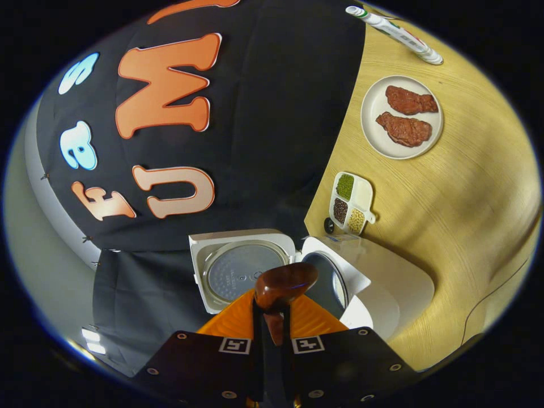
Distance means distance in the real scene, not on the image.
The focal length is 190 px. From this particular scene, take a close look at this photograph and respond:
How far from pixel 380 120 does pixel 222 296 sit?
25.98 inches

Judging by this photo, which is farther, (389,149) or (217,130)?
(217,130)

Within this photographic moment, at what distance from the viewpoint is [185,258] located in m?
1.035

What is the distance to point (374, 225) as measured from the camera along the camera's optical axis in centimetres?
40.5

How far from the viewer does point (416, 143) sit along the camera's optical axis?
240 mm

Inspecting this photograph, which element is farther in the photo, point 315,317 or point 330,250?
point 330,250

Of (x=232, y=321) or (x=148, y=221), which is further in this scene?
(x=148, y=221)

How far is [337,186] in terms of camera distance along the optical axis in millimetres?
554

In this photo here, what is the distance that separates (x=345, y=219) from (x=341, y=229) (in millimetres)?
53

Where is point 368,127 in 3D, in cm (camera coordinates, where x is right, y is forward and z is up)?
(22.9, 35.2, 20.8)

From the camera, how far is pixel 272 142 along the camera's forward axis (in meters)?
0.573

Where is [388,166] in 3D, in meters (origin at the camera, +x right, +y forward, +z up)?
(0.265, 0.343, 0.098)

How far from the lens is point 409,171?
283 millimetres

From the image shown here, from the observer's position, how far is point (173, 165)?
55.3cm

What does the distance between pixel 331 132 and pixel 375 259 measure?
499 mm

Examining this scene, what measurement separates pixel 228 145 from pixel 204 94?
21.0cm

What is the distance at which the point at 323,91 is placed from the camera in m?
0.440

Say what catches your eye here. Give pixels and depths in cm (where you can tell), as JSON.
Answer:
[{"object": "spoon", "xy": [283, 286], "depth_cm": 8.4}, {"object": "lid", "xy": [242, 271]}, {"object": "slim white bottle", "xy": [395, 32]}]
